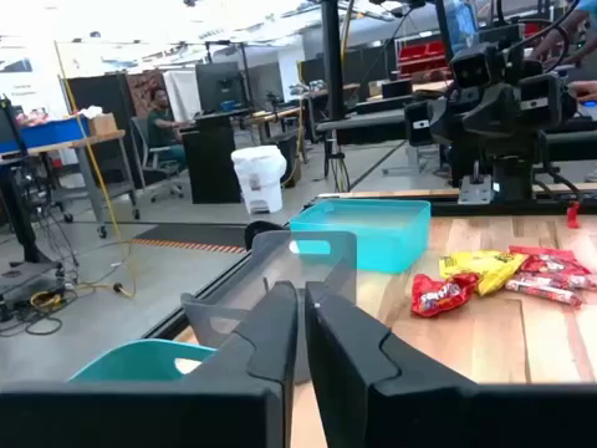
Query: Starting from the middle of the photo, should the arm slide left or right to touch the yellow packet seen at <493, 263>?
Result: Right.
Query: If the gripper moved right, as seen from its wrist camera, would that carry it toward the red candy packet seen at <438, 296>?
Result: Yes.
